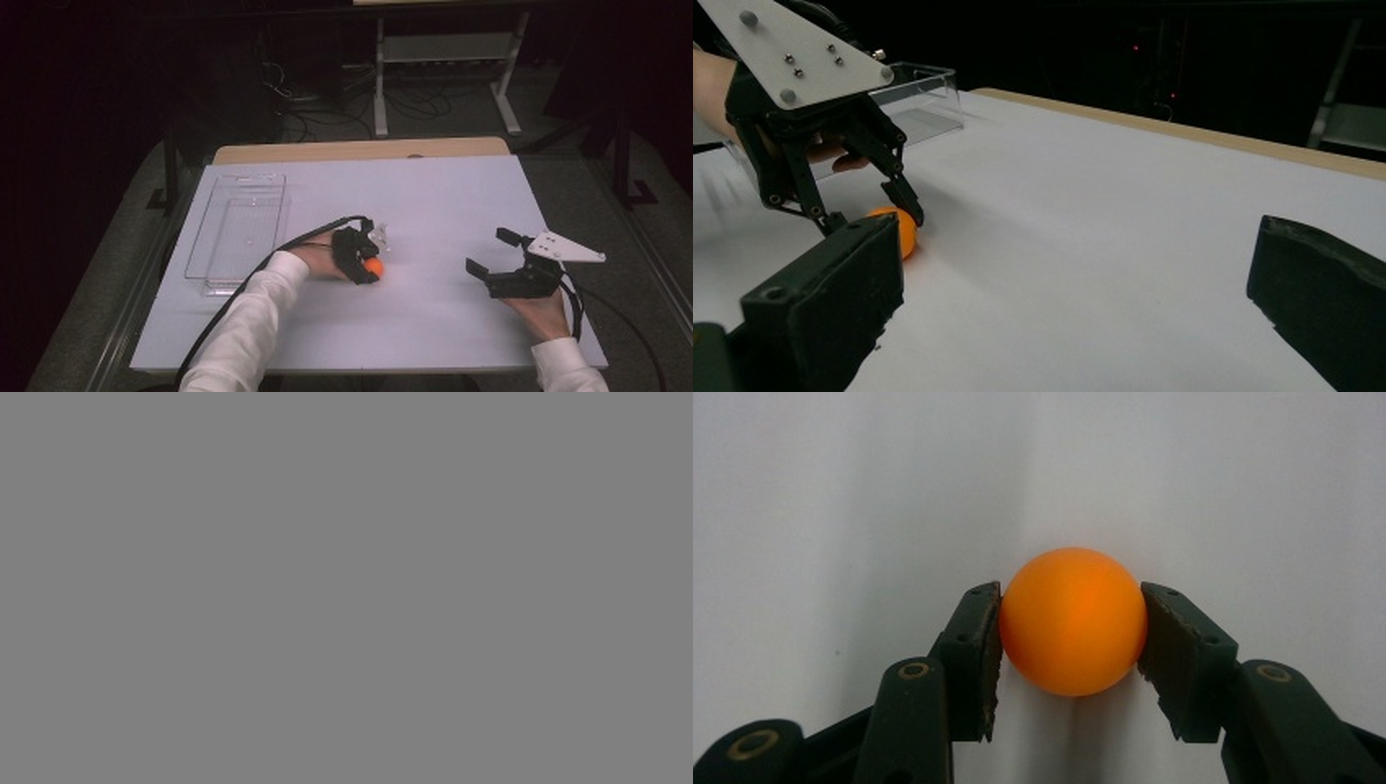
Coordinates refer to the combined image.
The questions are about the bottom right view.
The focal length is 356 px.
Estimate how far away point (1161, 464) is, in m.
0.124
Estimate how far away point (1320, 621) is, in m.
0.113
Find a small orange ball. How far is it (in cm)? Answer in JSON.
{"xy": [1073, 620], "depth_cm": 7.2}
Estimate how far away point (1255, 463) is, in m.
0.121
